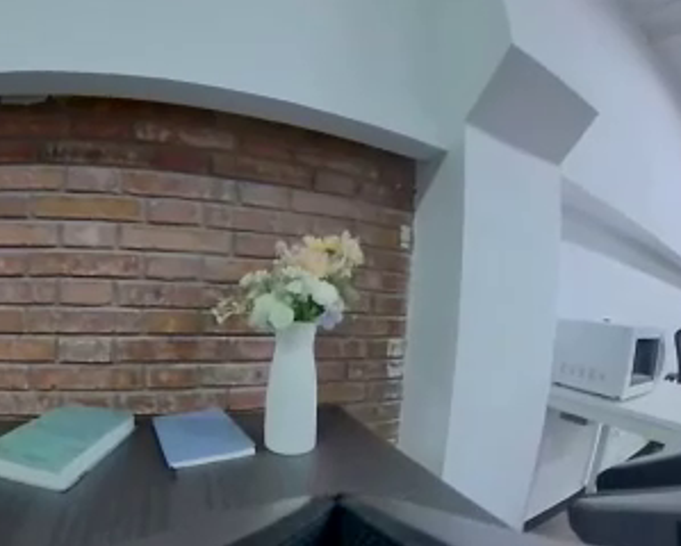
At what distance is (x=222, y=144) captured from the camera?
0.731 metres

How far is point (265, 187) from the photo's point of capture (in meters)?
0.772

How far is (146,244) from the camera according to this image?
65.5 centimetres

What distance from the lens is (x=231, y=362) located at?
71.9cm

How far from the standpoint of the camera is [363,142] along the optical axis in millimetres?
835

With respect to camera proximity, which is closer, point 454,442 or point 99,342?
point 99,342

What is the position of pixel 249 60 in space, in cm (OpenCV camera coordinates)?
(-17.2, -42.2, 62.6)

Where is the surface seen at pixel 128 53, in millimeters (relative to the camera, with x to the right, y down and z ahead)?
(-372, -412, 526)

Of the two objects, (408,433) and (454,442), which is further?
(408,433)

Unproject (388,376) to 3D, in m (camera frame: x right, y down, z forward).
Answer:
(0.132, 0.279, 0.898)

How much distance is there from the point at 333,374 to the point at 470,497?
51.1 centimetres

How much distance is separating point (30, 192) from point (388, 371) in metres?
0.939

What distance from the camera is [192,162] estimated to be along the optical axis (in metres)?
0.703

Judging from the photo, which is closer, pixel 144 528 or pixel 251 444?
pixel 144 528

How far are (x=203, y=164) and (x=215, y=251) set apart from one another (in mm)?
191

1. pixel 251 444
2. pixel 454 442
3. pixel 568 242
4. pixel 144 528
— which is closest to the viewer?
pixel 144 528

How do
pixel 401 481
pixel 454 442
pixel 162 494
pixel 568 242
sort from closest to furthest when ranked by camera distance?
pixel 162 494 → pixel 401 481 → pixel 454 442 → pixel 568 242

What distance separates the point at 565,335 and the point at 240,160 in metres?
1.189

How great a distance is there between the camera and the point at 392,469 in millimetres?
504

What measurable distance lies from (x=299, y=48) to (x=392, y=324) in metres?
0.689

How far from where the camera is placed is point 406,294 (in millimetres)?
933

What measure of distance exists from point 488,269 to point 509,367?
10.60 inches

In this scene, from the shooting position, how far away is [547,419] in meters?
1.191
